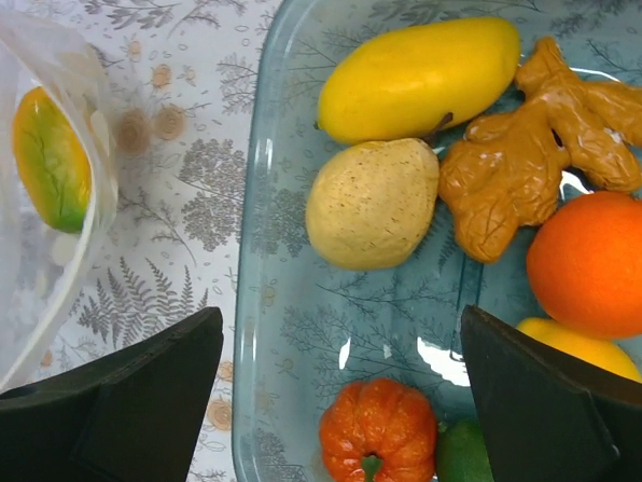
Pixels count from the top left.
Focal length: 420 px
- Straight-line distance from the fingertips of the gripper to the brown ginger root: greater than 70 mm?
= Yep.
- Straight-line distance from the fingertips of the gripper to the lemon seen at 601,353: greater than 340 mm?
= Nope.
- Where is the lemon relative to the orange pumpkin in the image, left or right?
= right
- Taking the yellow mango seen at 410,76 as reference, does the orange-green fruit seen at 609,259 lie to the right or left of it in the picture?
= right
